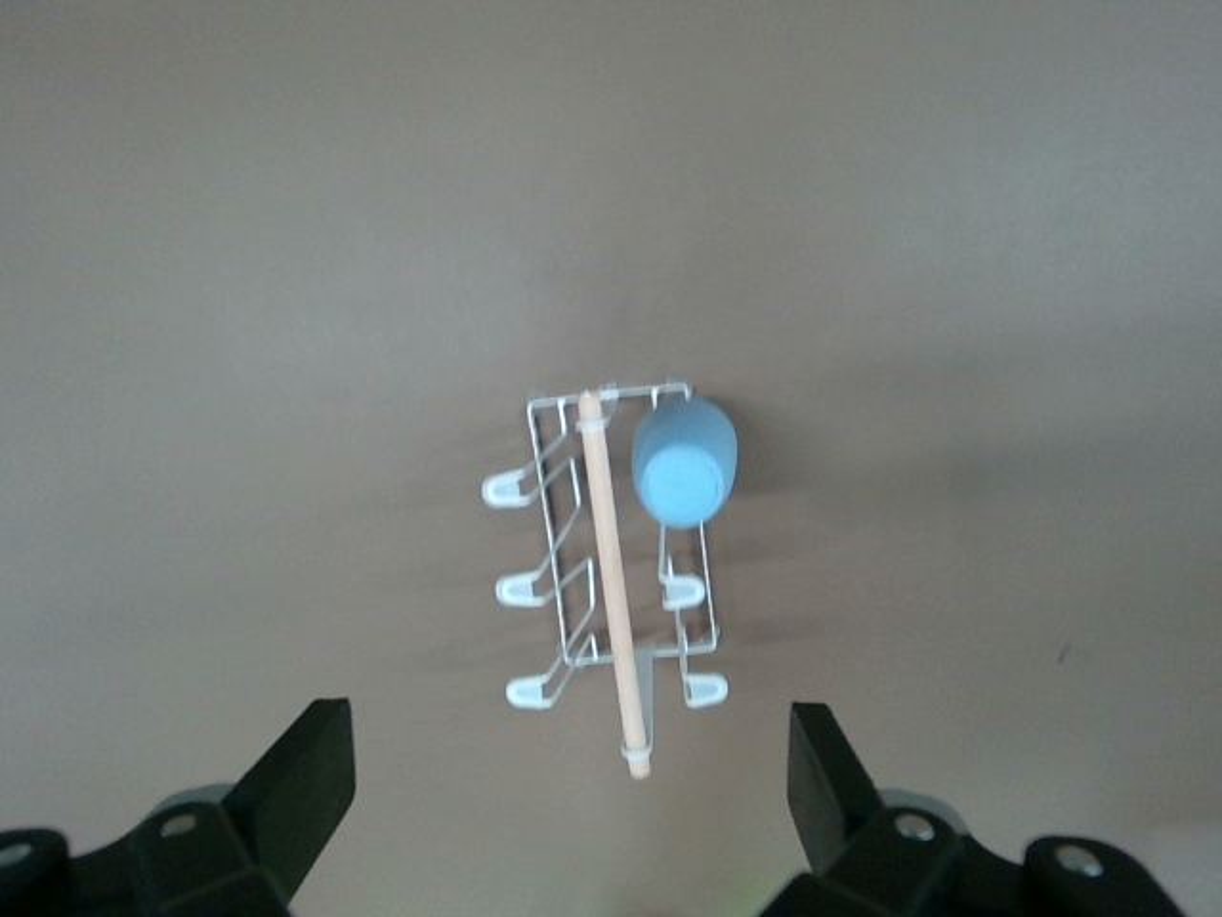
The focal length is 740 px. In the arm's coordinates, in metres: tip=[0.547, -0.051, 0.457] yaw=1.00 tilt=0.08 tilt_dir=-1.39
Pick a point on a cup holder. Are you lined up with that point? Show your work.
Cup holder: at (606, 554)
Spot straight below the gripper: (638, 461)
Offset right in the image: about -0.015 m
Offset up in the image: about -0.034 m
Image right, in the arm's axes = (cos(yaw), sin(yaw)) = (cos(1.00), sin(1.00)) = (0.540, 0.841)
Image up, in the arm's axes = (-sin(yaw), cos(yaw)) = (-0.841, 0.540)
Move = offset right * image right + offset up * image up = -0.015 * (0.540, 0.841) + (-0.034) * (-0.841, 0.540) = (0.020, -0.031) m
Goal = tip + move = (0.547, -0.051) + (0.020, -0.031) = (0.567, -0.082) m
Length of the move = sqrt(0.020^2 + (-0.031)^2) = 0.037 m
Lined up (within 0.02 m)? 0.037 >= 0.02, so no
